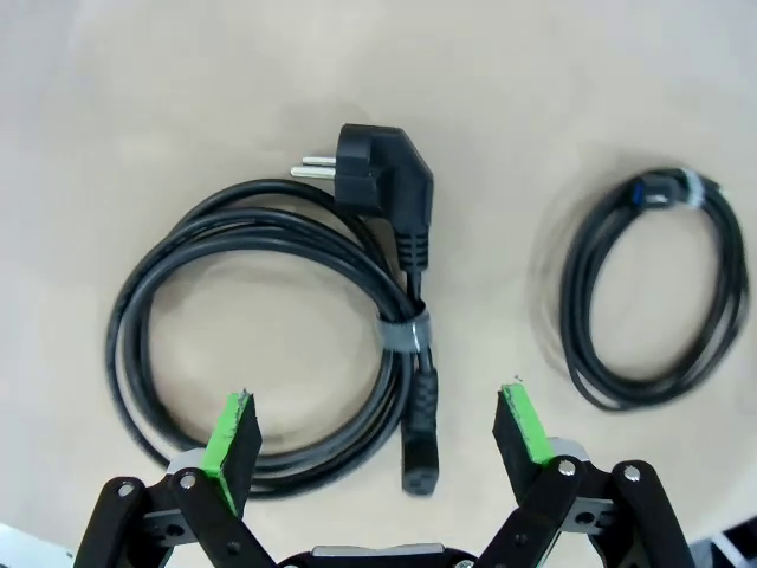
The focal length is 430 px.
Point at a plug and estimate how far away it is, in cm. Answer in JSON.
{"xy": [382, 178], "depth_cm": 15.4}
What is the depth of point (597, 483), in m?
0.093
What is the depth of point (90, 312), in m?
0.182
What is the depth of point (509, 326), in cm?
21.0
